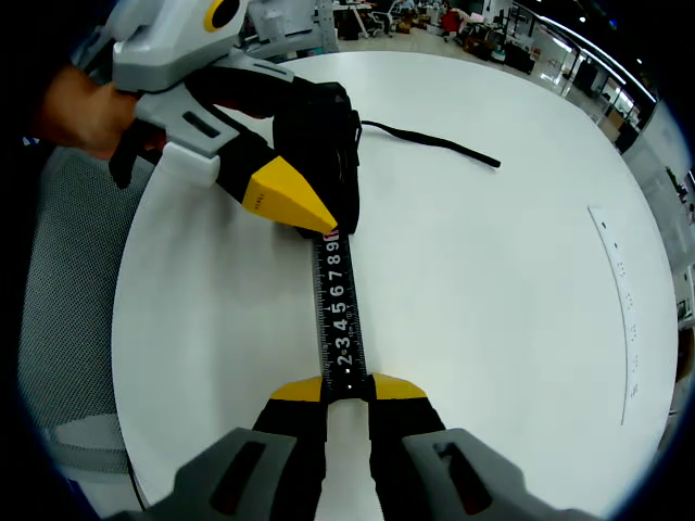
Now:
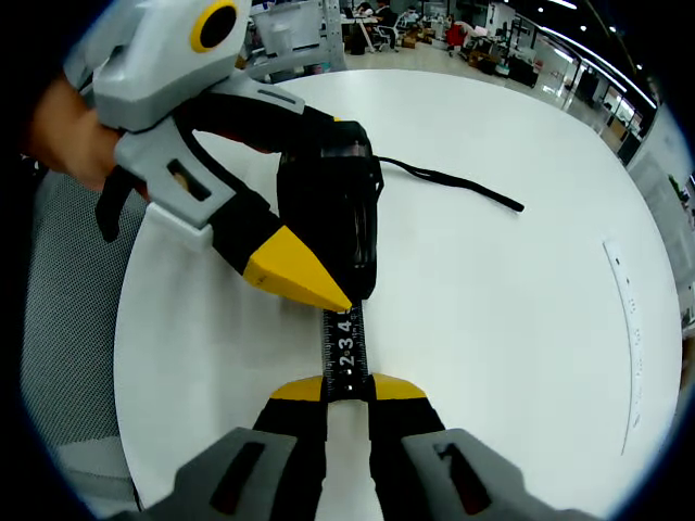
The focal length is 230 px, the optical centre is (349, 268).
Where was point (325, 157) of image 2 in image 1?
[311, 104]
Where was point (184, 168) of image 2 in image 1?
[196, 117]
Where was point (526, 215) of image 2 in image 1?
[504, 172]
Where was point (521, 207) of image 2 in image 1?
[498, 163]
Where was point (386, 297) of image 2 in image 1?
[369, 238]
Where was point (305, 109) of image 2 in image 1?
[294, 78]
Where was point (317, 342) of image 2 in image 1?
[305, 279]
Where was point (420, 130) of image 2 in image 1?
[406, 103]
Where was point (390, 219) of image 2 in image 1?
[374, 174]
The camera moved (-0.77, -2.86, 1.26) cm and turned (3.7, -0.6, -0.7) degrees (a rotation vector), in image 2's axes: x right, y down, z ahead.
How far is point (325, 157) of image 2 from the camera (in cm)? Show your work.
Same point in image 1: (311, 104)
Lens distortion: too large to triangulate
Depth by eye ≈ 8.3 cm
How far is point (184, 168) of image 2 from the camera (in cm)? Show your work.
Same point in image 1: (196, 117)
Lens distortion: too large to triangulate
Depth by eye ≈ 6.9 cm
